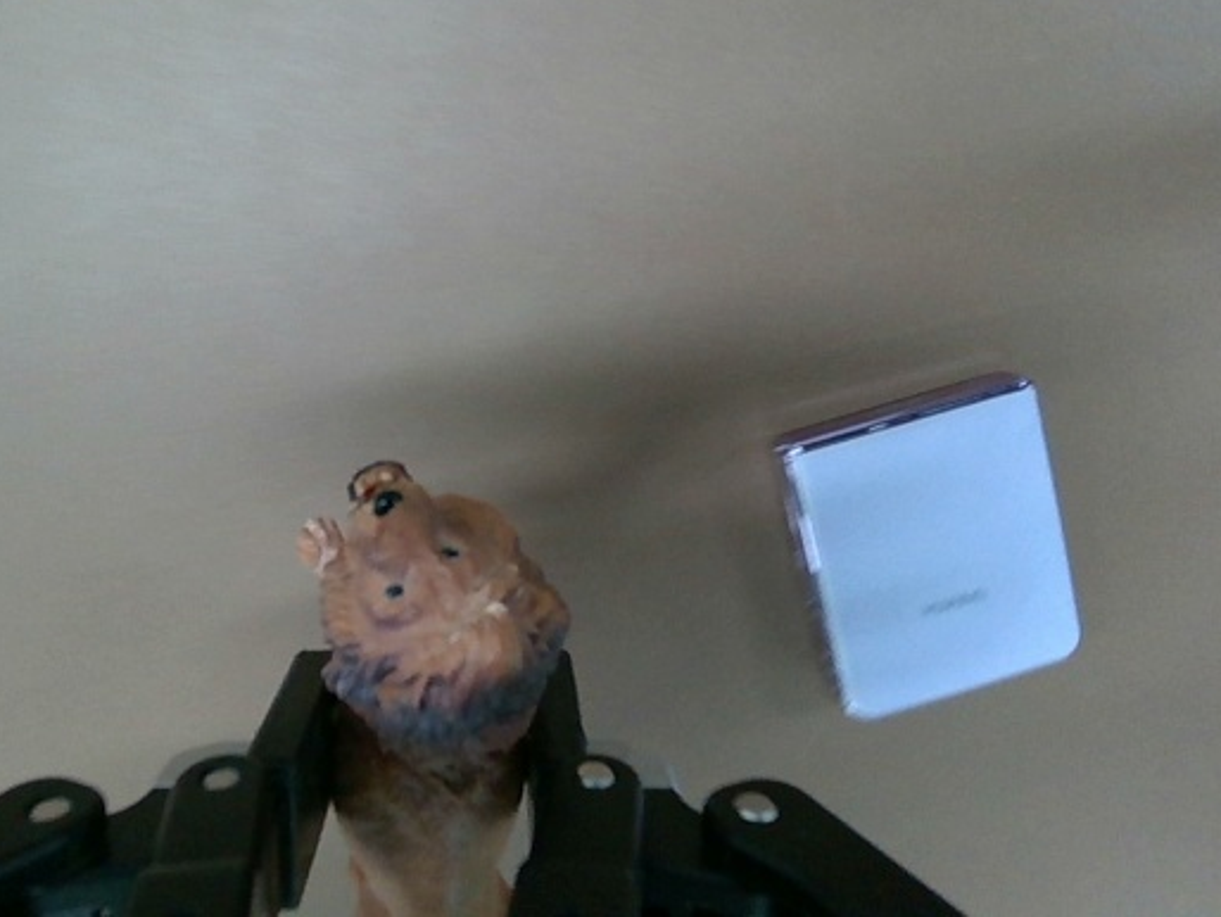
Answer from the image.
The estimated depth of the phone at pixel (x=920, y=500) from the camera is 26 cm.
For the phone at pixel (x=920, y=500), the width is 7 cm.
